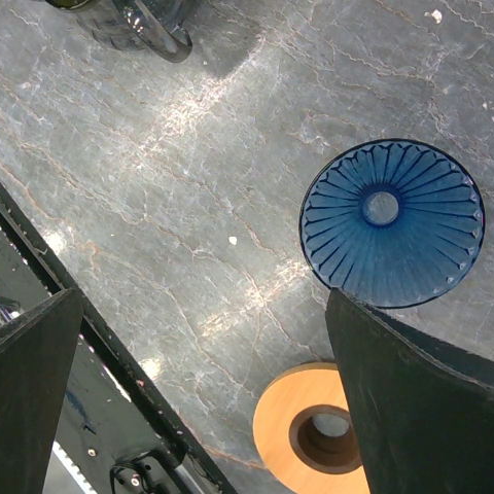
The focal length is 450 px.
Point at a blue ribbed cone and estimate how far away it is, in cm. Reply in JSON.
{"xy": [393, 221], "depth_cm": 31.1}
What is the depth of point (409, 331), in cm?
10.5
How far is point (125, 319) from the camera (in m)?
0.41
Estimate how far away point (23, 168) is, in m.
0.41
